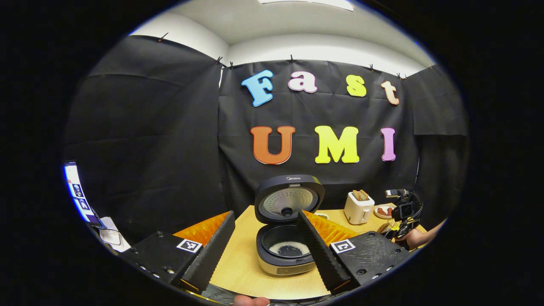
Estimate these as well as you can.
Looking through the camera, point (332, 109) is about 85.3 cm away.
The distance of point (182, 233) from point (281, 83) is about 107.6 cm.
The estimated distance from point (317, 222) to point (171, 122) is 84.4 cm.
Out of point (171, 122) and point (209, 82), the one further from the camera is point (209, 82).
In the real scene, point (332, 109) and point (209, 82) are separated by 93.4 cm, point to point.
The range from the camera to point (281, 83) is 88.9 cm.
